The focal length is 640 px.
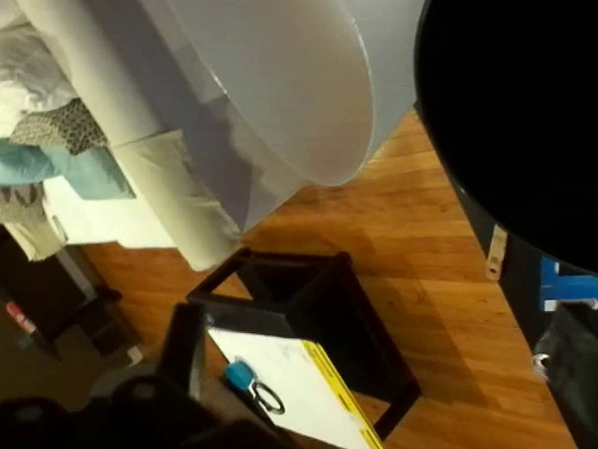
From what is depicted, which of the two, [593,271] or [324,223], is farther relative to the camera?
[324,223]

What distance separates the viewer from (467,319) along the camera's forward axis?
2576 millimetres

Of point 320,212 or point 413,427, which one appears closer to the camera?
point 320,212

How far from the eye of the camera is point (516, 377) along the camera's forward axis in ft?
8.456

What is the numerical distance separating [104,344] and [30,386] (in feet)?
2.485

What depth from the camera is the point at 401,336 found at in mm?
2966

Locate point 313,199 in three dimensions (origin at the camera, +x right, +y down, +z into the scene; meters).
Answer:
(0.059, -0.107, 2.846)

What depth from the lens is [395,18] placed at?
512 millimetres

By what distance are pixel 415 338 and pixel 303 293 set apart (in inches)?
22.09

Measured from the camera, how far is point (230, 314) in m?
3.031

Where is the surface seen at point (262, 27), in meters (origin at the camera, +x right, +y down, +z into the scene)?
(-0.036, -0.194, 0.641)

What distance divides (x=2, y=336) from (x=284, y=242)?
3751 mm

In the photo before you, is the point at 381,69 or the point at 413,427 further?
the point at 413,427

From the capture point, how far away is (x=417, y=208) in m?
2.417

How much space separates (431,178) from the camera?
2.288 meters

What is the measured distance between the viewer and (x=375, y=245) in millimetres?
2723

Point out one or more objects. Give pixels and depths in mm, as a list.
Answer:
- black bin (536, 128): 596 mm

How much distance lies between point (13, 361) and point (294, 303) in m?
4.098
